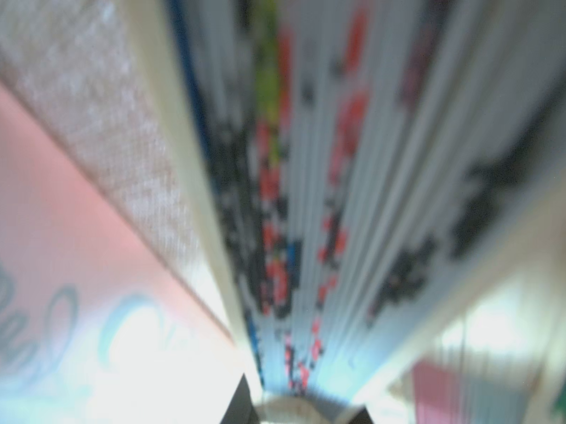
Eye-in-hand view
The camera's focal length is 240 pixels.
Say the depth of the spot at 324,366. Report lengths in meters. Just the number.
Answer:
0.057
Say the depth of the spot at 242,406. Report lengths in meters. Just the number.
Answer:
0.060
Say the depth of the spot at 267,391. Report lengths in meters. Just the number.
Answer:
0.062
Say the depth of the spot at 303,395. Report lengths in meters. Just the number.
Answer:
0.062
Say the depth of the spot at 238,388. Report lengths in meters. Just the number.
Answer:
0.063
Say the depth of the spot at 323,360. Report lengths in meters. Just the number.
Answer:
0.056
